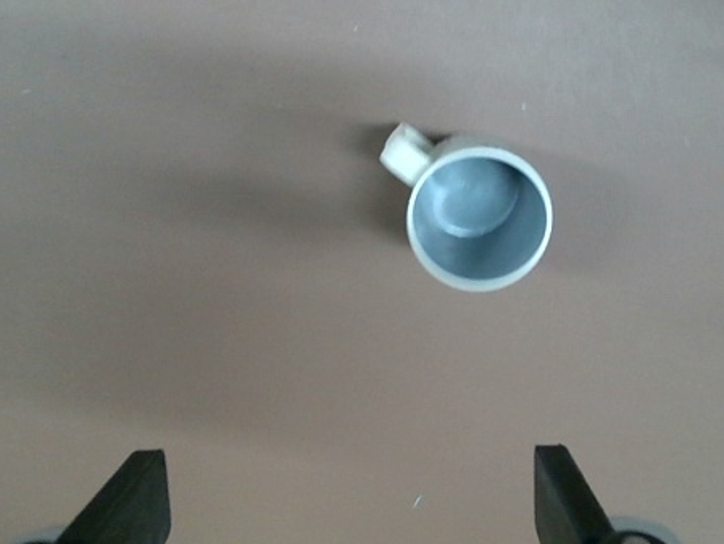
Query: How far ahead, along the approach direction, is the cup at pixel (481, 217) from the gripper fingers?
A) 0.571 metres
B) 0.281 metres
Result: B) 0.281 metres
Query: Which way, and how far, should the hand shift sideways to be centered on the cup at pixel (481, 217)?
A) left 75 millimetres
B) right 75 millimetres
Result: B) right 75 millimetres
